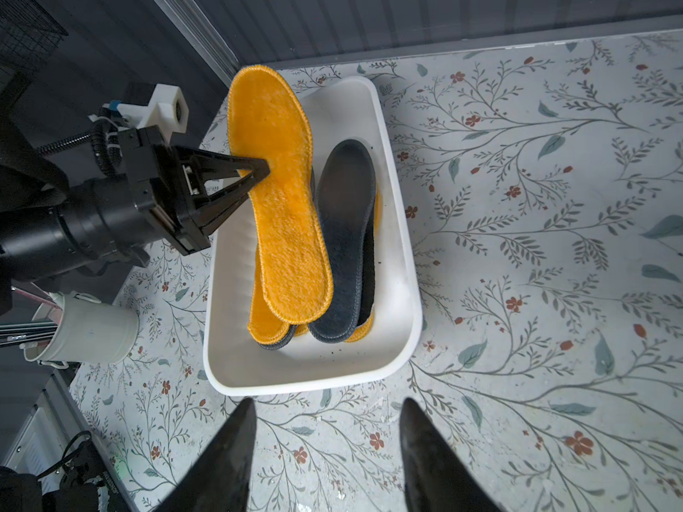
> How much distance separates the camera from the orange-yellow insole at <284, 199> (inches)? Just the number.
10.6
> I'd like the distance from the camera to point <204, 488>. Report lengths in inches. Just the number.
2.4
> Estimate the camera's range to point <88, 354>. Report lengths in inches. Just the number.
17.1
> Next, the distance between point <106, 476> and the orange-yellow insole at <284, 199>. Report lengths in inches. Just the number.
18.5
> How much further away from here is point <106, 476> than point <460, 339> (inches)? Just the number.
4.6
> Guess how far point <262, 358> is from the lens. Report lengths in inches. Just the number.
13.7
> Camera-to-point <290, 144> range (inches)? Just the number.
11.0
